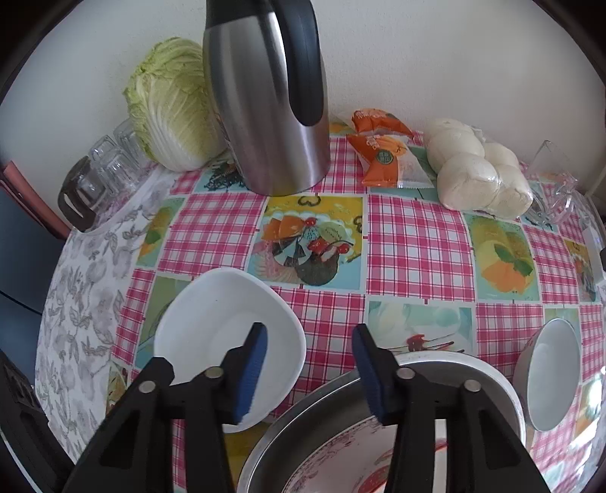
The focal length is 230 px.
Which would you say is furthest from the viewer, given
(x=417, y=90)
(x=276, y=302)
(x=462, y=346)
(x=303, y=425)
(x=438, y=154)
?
(x=417, y=90)

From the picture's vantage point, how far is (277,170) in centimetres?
24.7

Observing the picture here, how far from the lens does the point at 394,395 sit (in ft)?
0.23

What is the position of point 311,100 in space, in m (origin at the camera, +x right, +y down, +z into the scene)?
(0.003, -0.119, 0.135)

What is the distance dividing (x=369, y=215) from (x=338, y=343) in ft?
0.47

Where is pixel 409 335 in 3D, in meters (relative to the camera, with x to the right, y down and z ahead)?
(0.094, 0.063, 0.195)

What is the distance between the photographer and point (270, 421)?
0.571ft

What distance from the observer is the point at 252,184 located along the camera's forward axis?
276mm

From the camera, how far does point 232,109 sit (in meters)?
0.18

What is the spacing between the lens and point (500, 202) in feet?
0.68

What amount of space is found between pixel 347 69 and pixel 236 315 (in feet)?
1.30

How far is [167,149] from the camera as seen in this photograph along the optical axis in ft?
0.81

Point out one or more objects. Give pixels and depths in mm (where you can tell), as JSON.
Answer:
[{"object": "floral plate", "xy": [341, 463], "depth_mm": 123}, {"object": "cabbage", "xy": [171, 106], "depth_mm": 193}, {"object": "steel thermos jug", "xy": [265, 95], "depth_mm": 167}, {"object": "metal basin", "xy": [341, 402], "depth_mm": 127}, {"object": "glass mug", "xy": [553, 190]}, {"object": "round white bowl", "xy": [551, 374]}]

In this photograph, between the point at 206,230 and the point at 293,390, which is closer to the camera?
the point at 293,390

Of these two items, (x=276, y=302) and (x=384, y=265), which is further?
(x=384, y=265)

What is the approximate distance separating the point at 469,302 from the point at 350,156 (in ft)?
0.81

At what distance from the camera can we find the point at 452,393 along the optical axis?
6.6cm

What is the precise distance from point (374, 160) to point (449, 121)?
0.14 m
